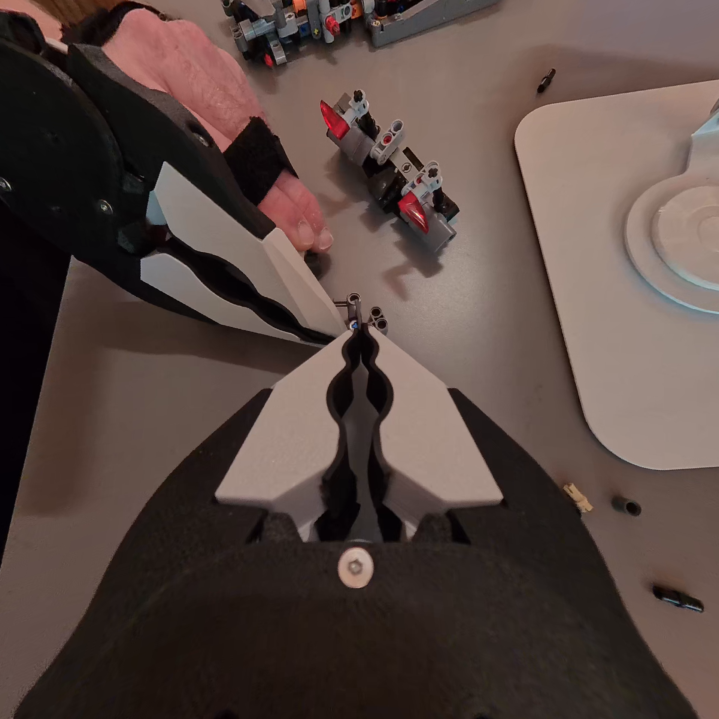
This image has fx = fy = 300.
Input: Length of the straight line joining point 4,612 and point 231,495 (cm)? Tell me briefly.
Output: distance from point 4,612 to point 231,495 is roughly 20.2 cm
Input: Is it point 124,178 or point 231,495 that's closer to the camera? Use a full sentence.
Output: Of the two, point 124,178 and point 231,495, the one nearest the camera is point 231,495.
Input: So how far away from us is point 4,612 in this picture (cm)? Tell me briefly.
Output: Point 4,612 has a depth from the camera of 15.3 cm.
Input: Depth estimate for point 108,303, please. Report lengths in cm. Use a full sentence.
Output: The distance from the camera to point 108,303 comes out to 19.4 cm.
